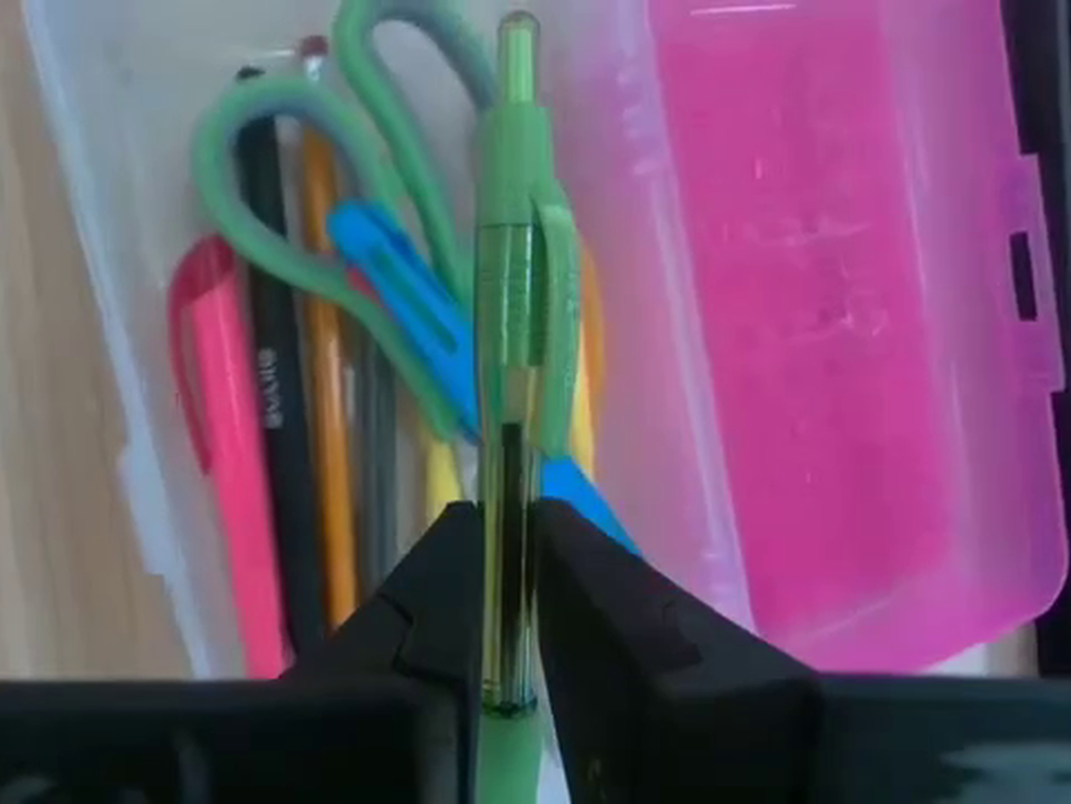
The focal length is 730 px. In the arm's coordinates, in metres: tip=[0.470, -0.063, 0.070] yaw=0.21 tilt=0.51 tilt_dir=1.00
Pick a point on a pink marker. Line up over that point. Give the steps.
Pink marker: at (226, 467)
Where the gripper would land: (370, 485)
Error right in the image ~ -0.034 m
Error up in the image ~ 0.005 m
Image right, in the arm's axes = (cos(yaw), sin(yaw)) = (cos(0.21), sin(0.21)) = (0.978, 0.208)
Image up, in the arm's axes = (-sin(yaw), cos(yaw)) = (-0.208, 0.978)
Move = error right * image right + error up * image up = -0.034 * (0.978, 0.208) + 0.005 * (-0.208, 0.978) = (-0.034, -0.002) m
Target = tip + move = (0.470, -0.063) + (-0.034, -0.002) = (0.436, -0.065) m
Distance to move = sqrt((-0.034)**2 + (-0.002)**2) = 0.034 m
Already lined up (within 0.02 m)? 0.034 >= 0.02, so no
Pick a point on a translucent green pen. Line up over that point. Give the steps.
Translucent green pen: at (509, 336)
Where the gripper would land: (370, 485)
Error right in the image ~ -0.006 m, after correcting for the viewing angle (in raw pixels, the point is right of the landing spot)
Error up in the image ~ 0.028 m
Image right, in the arm's axes = (cos(yaw), sin(yaw)) = (cos(0.21), sin(0.21)) = (0.978, 0.208)
Image up, in the arm's axes = (-sin(yaw), cos(yaw)) = (-0.208, 0.978)
Move = error right * image right + error up * image up = -0.006 * (0.978, 0.208) + 0.028 * (-0.208, 0.978) = (-0.012, 0.026) m
Target = tip + move = (0.470, -0.063) + (-0.012, 0.026) = (0.458, -0.037) m
Distance to move = sqrt((-0.012)**2 + 0.026**2) = 0.029 m
Already lined up (within 0.02 m)? 0.029 >= 0.02, so no
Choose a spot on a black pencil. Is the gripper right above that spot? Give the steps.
Black pencil: at (280, 356)
Where the gripper would land: (370, 485)
Error right in the image ~ -0.022 m
Error up in the image ~ 0.029 m
Image right, in the arm's axes = (cos(yaw), sin(yaw)) = (cos(0.21), sin(0.21)) = (0.978, 0.208)
Image up, in the arm's axes = (-sin(yaw), cos(yaw)) = (-0.208, 0.978)
Move = error right * image right + error up * image up = -0.022 * (0.978, 0.208) + 0.029 * (-0.208, 0.978) = (-0.028, 0.024) m
Target = tip + move = (0.470, -0.063) + (-0.028, 0.024) = (0.442, -0.039) m
Distance to move = sqrt((-0.028)**2 + 0.024**2) = 0.037 m
Lined up (within 0.02 m)? 0.037 >= 0.02, so no
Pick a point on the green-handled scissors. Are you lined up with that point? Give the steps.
Green-handled scissors: at (300, 166)
Where the gripper would land: (370, 485)
Error right in the image ~ -0.019 m
Error up in the image ~ 0.071 m
Image right, in the arm's axes = (cos(yaw), sin(yaw)) = (cos(0.21), sin(0.21)) = (0.978, 0.208)
Image up, in the arm's axes = (-sin(yaw), cos(yaw)) = (-0.208, 0.978)
Move = error right * image right + error up * image up = -0.019 * (0.978, 0.208) + 0.071 * (-0.208, 0.978) = (-0.033, 0.065) m
Target = tip + move = (0.470, -0.063) + (-0.033, 0.065) = (0.437, 0.002) m
Distance to move = sqrt((-0.033)**2 + 0.065**2) = 0.073 m
Lined up (within 0.02 m)? 0.073 >= 0.02, so no
